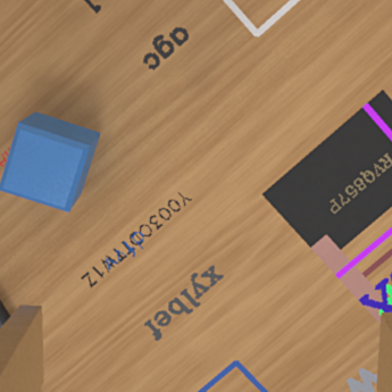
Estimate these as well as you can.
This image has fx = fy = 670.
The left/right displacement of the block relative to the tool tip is 4.7 centimeters to the left.
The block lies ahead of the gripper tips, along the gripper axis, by 6.2 centimeters.
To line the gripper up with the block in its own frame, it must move 2.4 centimeters up.
